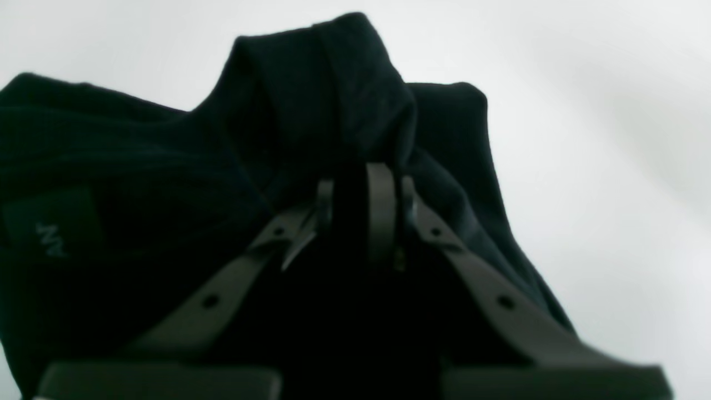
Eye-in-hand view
> delta depth the spot at [412, 223] vs the spot at [197, 376]?
A: 2.0 in B: 3.9 in C: 1.0 in D: 0.5 in
A
> Tell me how far it is between the spot at [203, 328] and the spot at [241, 274].
A: 1.3 in B: 2.6 in C: 0.6 in
C
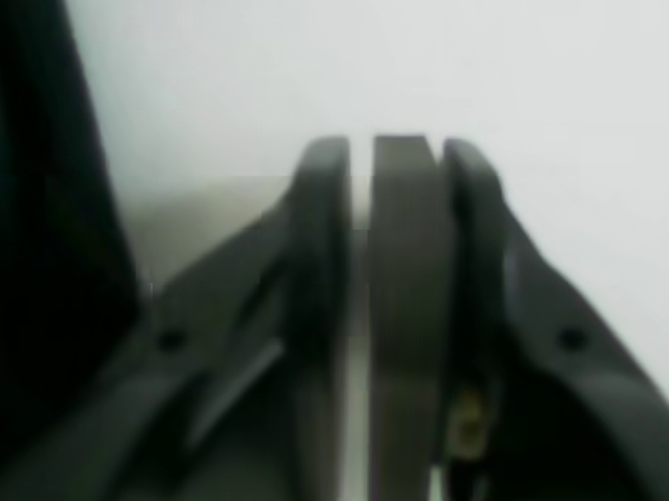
> delta depth the spot at [441, 225] vs the spot at [51, 473]?
A: 1.0 in B: 0.5 in
A
> Tell me how far it is between the spot at [64, 228] and the spot at [423, 361].
A: 2.3 in B: 3.8 in
A
